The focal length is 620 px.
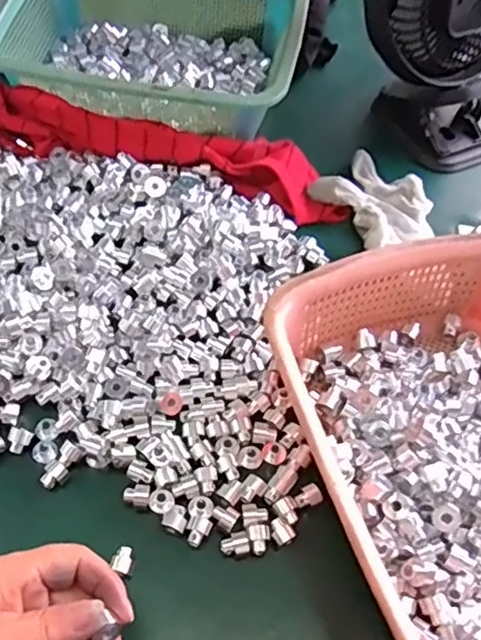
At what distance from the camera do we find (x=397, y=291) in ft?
1.539

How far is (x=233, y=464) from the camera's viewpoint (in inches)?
16.29

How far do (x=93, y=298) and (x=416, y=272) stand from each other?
24.0cm

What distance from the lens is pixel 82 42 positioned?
0.660m

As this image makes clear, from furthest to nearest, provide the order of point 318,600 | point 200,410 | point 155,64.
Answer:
point 155,64
point 200,410
point 318,600

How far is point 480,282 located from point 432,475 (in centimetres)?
17.3

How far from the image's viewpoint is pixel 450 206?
601 mm

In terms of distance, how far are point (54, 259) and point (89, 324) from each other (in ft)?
0.223

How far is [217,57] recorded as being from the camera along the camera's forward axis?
2.150 feet

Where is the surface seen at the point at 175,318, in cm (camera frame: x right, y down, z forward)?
(-5.0, 0.1, 47.9)

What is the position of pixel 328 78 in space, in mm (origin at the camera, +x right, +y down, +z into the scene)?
(90, -246, 689)

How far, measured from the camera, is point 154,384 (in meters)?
0.441

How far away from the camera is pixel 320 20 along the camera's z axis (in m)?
0.677

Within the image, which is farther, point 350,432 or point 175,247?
point 175,247

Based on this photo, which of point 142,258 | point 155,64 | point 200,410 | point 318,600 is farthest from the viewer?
point 155,64

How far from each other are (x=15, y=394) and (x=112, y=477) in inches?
3.62

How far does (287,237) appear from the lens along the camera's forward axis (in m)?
0.536

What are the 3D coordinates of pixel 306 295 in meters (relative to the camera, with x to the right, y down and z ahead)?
(0.045, -0.015, 0.431)

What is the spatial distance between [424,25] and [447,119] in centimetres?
11.9

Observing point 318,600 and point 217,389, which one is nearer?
point 318,600

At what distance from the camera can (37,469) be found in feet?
1.326

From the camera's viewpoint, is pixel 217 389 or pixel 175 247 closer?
pixel 217 389

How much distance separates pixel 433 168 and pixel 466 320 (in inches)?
7.19
